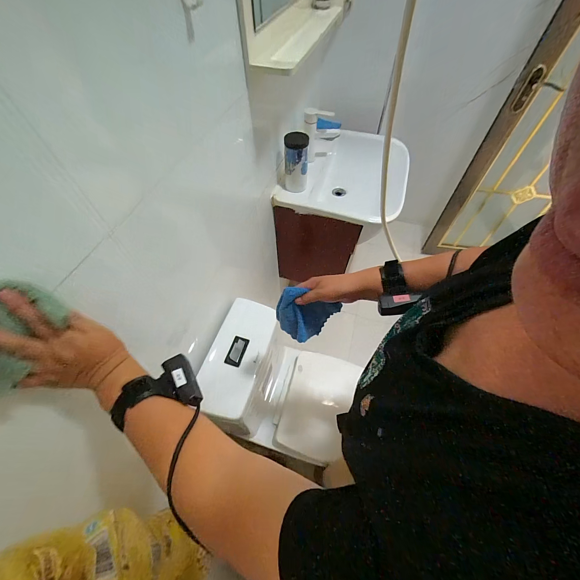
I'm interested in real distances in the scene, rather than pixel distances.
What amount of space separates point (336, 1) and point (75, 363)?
4.478ft

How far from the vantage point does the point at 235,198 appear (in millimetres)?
1127

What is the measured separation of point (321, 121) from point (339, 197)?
33.7 cm

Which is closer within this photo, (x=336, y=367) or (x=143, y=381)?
(x=143, y=381)

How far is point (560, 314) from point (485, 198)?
1855 millimetres

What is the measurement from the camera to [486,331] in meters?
0.21

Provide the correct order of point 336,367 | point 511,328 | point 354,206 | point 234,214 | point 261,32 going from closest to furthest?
point 511,328, point 261,32, point 336,367, point 234,214, point 354,206

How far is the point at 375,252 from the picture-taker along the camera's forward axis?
3.824ft

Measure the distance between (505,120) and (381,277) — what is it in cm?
137.8

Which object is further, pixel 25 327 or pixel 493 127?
pixel 493 127

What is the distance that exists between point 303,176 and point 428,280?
71.9 centimetres

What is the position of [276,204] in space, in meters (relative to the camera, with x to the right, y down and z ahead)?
(-0.055, -0.332, 1.037)

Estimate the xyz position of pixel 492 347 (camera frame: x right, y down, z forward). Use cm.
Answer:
(14.7, 4.2, 19.4)

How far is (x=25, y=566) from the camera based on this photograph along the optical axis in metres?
0.23

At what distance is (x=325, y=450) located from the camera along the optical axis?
85.1 centimetres

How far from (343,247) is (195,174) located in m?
0.66

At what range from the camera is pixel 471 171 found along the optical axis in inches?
57.96

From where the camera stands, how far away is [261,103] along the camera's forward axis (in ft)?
3.05

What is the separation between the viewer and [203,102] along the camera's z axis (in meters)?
0.78

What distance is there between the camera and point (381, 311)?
0.43m

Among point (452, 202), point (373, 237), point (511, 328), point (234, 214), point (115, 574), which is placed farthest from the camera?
point (452, 202)

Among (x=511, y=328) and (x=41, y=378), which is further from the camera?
(x=41, y=378)

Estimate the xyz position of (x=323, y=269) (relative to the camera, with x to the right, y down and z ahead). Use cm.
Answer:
(15.7, -9.7, 125.9)
